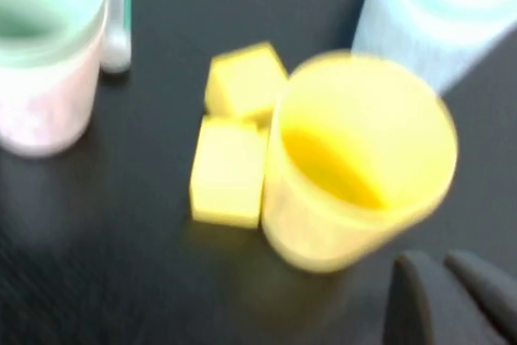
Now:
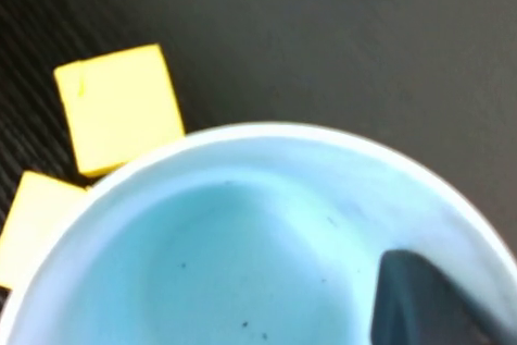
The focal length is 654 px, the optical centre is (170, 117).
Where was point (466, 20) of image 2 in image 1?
hidden
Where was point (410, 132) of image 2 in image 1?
hidden
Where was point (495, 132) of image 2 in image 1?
[481, 115]
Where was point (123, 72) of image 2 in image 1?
[241, 71]
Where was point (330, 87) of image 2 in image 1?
hidden
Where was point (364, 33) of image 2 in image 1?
hidden
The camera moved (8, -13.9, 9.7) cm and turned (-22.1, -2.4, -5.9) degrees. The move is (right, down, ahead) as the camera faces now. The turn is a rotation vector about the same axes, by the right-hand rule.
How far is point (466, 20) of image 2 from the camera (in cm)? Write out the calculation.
Same point in image 1: hidden, so can't triangulate
Depth ≈ 28.2 cm
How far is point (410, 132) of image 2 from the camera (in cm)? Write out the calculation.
Same point in image 1: hidden, so can't triangulate
Depth ≈ 27.3 cm
